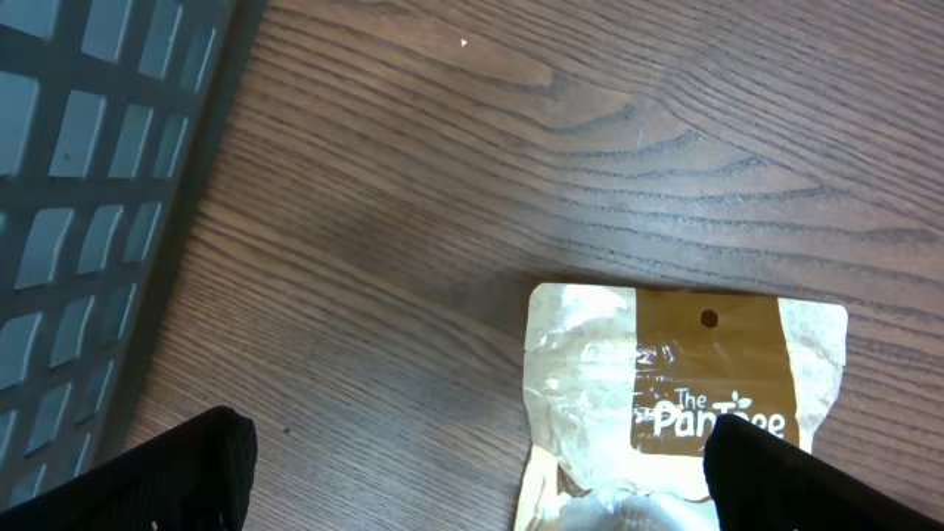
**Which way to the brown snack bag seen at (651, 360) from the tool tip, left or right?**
I'm going with right.

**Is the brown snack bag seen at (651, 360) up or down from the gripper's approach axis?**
Shift down.

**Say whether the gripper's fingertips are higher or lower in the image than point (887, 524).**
In the image, the gripper's fingertips appear higher than point (887, 524).

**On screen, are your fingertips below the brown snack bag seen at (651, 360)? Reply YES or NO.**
YES.

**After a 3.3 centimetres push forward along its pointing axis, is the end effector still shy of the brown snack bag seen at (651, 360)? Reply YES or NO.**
YES

